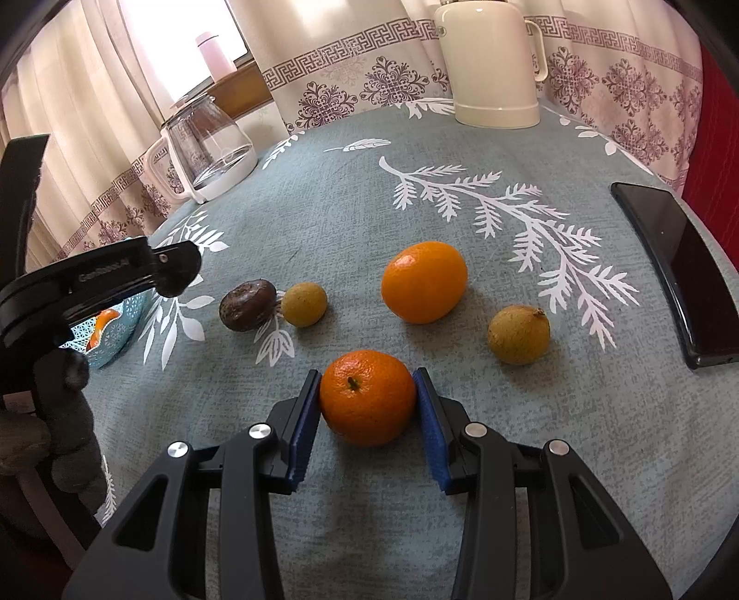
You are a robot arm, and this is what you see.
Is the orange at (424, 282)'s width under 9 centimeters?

yes

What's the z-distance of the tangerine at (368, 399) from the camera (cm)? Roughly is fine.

10 centimeters

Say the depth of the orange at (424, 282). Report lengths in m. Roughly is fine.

0.13 meters

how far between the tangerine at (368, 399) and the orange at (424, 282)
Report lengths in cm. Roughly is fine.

6 centimeters

